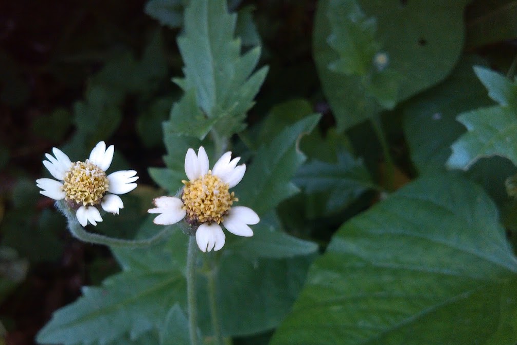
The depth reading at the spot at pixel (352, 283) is 0.135 metres.
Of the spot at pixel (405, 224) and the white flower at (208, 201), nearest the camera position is the white flower at (208, 201).
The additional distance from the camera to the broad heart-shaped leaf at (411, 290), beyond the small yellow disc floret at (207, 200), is 0.023 metres.
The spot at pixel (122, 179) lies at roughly 0.113 metres from the camera.
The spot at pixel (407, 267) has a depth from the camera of 0.135 metres.
